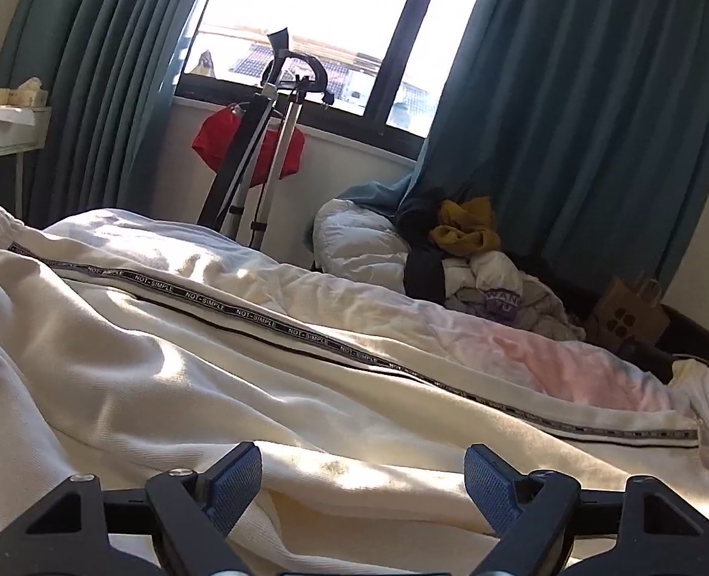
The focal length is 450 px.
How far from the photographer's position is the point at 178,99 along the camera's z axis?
5.091 ft

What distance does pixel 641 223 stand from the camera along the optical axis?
176.3 centimetres

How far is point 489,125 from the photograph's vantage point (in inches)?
60.40

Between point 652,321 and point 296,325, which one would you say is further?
point 652,321

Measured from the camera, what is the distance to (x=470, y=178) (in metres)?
1.599

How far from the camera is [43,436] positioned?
0.197m

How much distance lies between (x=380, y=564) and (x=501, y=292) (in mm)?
1094

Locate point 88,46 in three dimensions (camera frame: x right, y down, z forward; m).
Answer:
(-1.021, -0.971, 1.346)

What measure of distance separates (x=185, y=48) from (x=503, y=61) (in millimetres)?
1182

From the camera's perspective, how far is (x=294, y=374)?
406mm

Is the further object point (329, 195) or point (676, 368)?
point (329, 195)

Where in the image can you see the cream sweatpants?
(191, 346)

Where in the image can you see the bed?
[572,358]

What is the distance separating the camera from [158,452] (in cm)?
23.8

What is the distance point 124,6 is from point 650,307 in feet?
7.786

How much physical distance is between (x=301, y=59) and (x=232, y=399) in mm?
1200

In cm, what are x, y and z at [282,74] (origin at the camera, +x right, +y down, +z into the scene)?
(-23.4, -69.9, 134.7)

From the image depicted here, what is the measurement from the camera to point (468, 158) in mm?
1571
